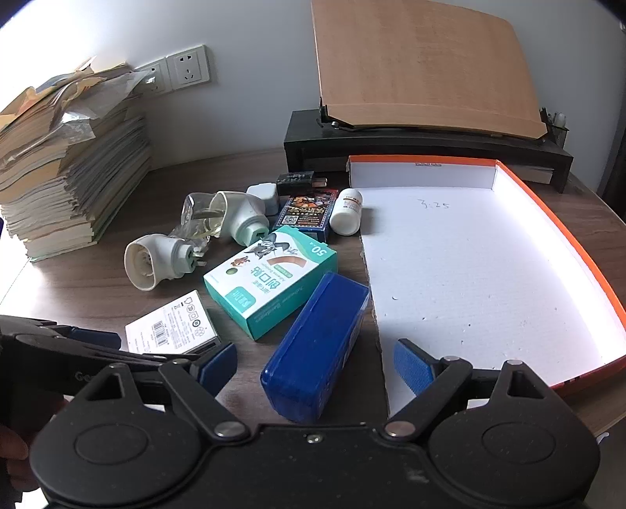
Next, the distance between the blue plastic case at (317, 347) and the wooden board at (423, 74). Report lengths in cm. Number only. Answer: 42.9
I need the actual distance from the black adapter at (299, 182) to the spot at (541, 309), not the on-screen one. Report lengths in cm. Number only. Answer: 30.7
Of the empty orange-rimmed white tray at (470, 266) and the blue plastic case at (317, 347), which has the smaller depth? Answer: blue plastic case
How far off is the wooden board at (423, 74) from whoever took this picture, in cm? Number only. Answer: 35.1
Estimate the real-world distance between the white cube plug at (264, 196) and the empty orange-rimmed white tray at (470, 266). Report lengths in cm. Number only. Answer: 25.2
How far into the scene is the spot at (541, 309), counting from the camera, in cm? Number only. Answer: 21.9
